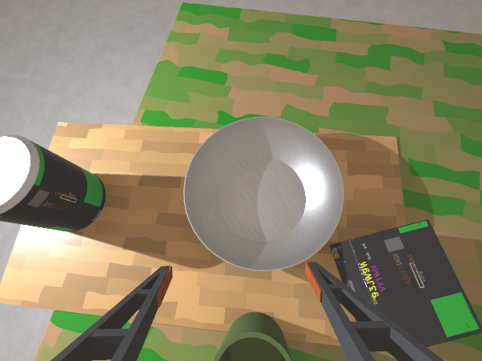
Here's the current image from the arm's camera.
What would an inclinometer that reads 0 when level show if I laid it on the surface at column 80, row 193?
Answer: 90°
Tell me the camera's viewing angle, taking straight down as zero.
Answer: 18°
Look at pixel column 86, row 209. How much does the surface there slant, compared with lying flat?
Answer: 90°
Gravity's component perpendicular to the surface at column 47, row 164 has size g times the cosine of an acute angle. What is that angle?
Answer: 90°
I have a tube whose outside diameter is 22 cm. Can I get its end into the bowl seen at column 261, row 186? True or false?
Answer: false
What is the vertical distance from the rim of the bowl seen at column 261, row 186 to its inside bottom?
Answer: 4 cm
